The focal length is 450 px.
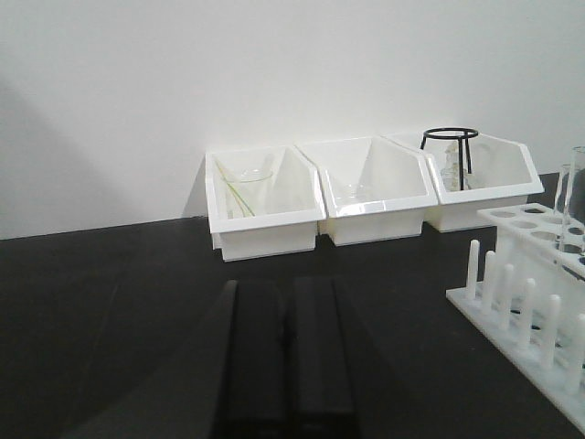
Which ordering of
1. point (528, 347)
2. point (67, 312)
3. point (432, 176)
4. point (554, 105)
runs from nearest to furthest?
1. point (528, 347)
2. point (67, 312)
3. point (432, 176)
4. point (554, 105)

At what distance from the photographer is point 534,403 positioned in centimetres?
34.7

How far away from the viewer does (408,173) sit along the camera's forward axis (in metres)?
0.68

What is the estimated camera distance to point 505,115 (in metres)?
0.86

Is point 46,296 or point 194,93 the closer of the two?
point 46,296

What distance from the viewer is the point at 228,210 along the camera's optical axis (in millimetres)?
655

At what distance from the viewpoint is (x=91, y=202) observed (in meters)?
0.77

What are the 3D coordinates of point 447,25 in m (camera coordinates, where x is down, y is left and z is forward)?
(-0.305, -0.287, 0.788)

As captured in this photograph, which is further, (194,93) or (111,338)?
(194,93)

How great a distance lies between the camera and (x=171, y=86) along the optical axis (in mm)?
740

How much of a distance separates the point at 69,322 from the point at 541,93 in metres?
0.88

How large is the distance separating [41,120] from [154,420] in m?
0.77

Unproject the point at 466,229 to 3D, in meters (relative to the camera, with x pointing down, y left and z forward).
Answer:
(0.042, -0.273, 0.670)

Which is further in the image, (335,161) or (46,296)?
(335,161)

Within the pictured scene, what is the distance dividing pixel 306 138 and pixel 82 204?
0.40m

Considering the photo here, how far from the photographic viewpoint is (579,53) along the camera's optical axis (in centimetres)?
84.7

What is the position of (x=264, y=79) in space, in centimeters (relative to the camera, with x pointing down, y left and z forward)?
(-20.5, 3.0, 76.2)

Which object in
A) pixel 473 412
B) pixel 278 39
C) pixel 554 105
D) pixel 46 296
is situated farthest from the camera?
pixel 554 105

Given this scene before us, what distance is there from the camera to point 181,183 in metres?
0.79

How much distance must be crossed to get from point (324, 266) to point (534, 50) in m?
0.59

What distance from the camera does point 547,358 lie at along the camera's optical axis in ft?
1.20

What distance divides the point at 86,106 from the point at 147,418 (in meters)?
0.75

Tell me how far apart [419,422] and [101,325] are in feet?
1.61
